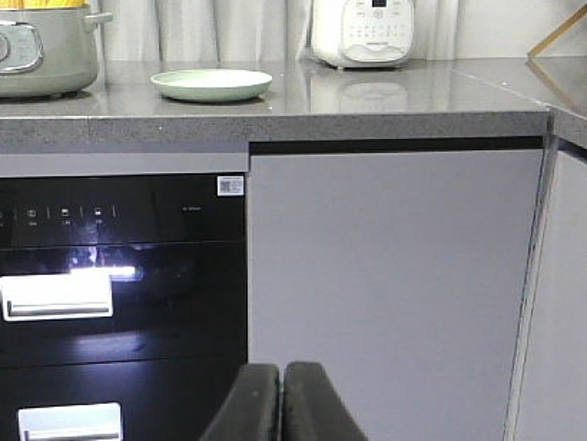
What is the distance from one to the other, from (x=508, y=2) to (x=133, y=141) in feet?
3.446

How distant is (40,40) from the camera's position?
3.504 feet

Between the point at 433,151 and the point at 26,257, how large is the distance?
64.0 cm

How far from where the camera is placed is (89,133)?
3.323 feet

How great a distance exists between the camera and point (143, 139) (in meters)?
1.025

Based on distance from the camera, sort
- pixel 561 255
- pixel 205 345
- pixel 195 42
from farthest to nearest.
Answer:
pixel 195 42 → pixel 205 345 → pixel 561 255

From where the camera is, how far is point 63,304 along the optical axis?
3.655 feet

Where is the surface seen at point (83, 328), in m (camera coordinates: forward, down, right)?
(1.132, 0.173, -0.334)

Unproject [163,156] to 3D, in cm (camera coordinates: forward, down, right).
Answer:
(105.0, -9.4, -19.0)

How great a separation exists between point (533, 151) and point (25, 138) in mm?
756

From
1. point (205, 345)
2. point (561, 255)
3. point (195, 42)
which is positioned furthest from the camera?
point (195, 42)

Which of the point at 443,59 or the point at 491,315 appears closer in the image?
the point at 491,315

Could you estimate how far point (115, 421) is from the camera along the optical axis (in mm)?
1200

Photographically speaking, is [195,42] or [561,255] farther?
[195,42]

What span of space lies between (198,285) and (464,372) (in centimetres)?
49.4

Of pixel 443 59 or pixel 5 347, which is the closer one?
pixel 5 347

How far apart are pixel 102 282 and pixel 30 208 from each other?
0.157 meters

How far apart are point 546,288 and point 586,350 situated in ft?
0.457

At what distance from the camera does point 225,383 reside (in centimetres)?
120.0

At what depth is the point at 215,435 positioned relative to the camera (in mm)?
91

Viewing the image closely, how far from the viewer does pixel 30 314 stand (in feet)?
3.650

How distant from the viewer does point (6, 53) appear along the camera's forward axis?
3.433ft

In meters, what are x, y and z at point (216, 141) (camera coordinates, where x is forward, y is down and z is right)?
(1.039, -0.116, -0.111)
